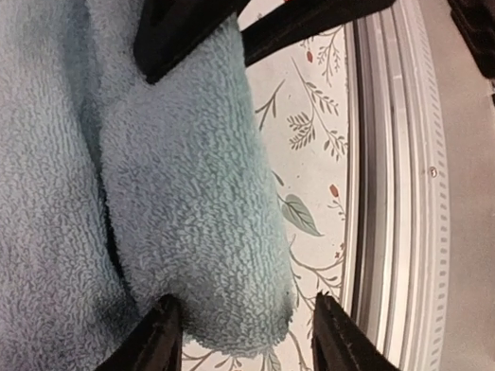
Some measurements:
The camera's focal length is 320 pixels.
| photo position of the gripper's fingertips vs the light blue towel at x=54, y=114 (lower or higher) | lower |
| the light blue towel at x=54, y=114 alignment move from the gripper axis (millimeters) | left by 65; up by 56 |
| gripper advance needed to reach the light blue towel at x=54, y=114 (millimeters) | 28 |
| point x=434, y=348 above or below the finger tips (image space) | below |
